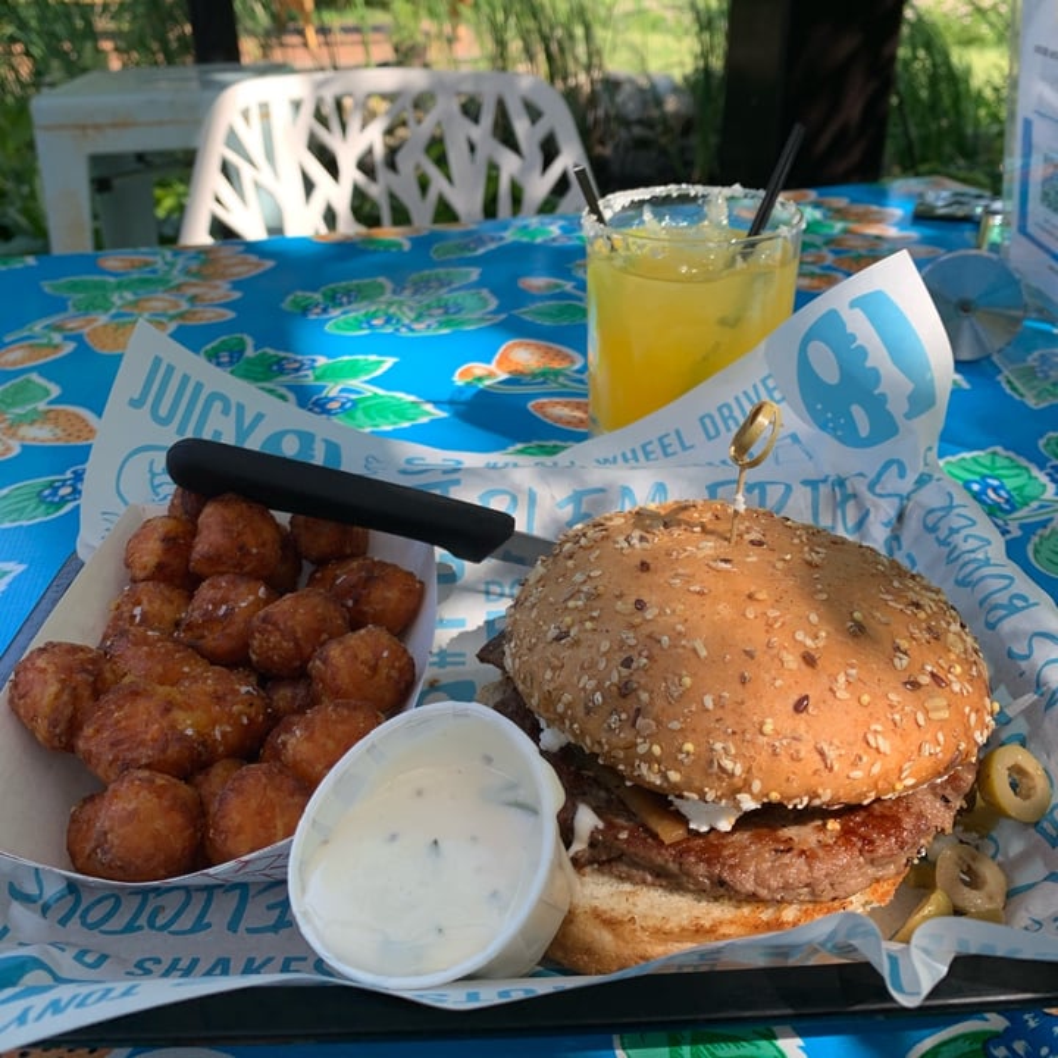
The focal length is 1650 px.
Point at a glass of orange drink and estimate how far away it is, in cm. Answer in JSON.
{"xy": [681, 290], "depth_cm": 55.2}
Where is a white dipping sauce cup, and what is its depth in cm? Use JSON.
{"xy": [432, 851], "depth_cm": 38.1}
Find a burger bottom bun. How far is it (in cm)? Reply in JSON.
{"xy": [676, 922], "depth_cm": 40.0}
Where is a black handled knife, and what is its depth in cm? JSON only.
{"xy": [351, 500], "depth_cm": 47.4}
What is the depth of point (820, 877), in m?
0.392
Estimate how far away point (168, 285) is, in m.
0.745
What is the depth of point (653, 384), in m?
0.572
